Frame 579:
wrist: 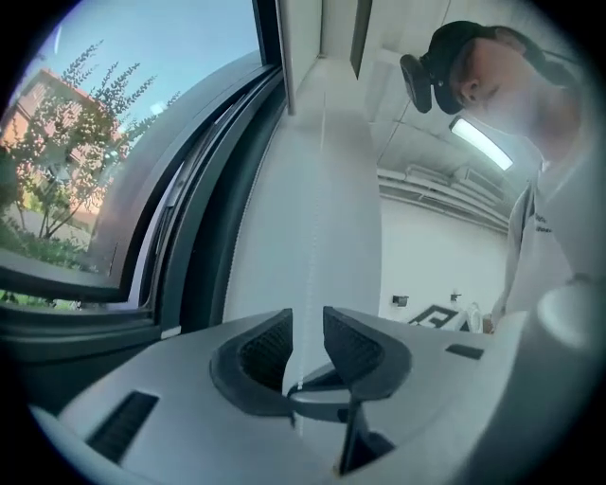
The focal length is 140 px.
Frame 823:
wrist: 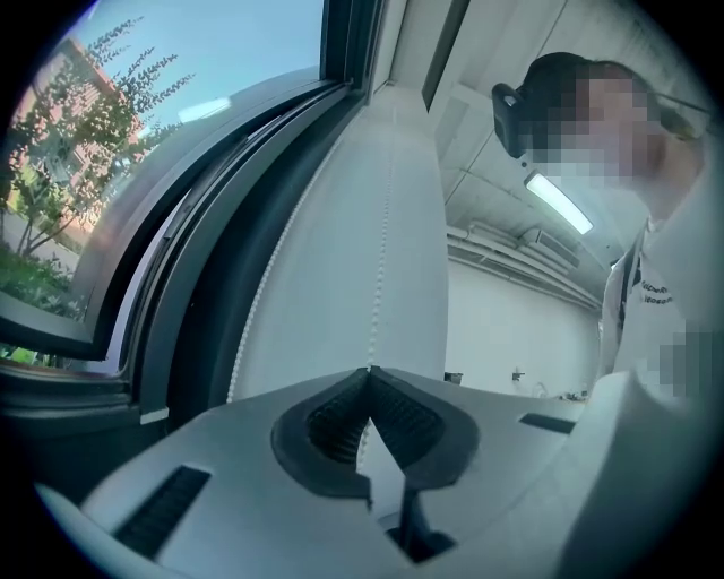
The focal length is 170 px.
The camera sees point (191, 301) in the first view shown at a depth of 6.2 inches.
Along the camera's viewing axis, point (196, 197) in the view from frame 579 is 6.1 inches out.
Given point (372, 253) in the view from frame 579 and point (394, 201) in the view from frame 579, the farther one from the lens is point (394, 201) in the view from frame 579.
